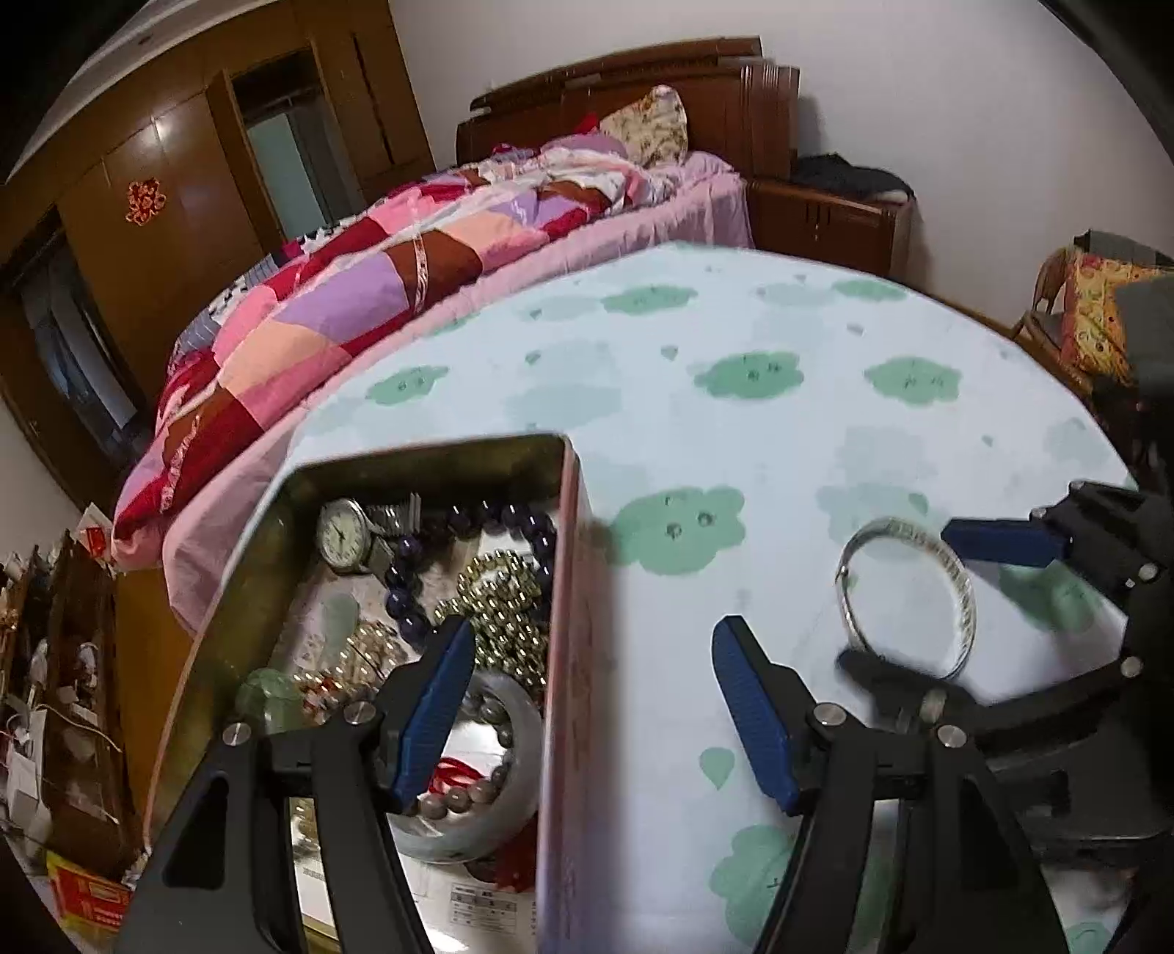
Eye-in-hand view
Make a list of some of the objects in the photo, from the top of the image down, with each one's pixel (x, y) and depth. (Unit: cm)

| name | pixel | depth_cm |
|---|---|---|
| wooden nightstand | [872, 237] | 102.0 |
| patchwork quilt | [276, 341] | 63.5 |
| silver wristwatch | [351, 538] | 19.6 |
| dark bead bracelet | [403, 583] | 18.0 |

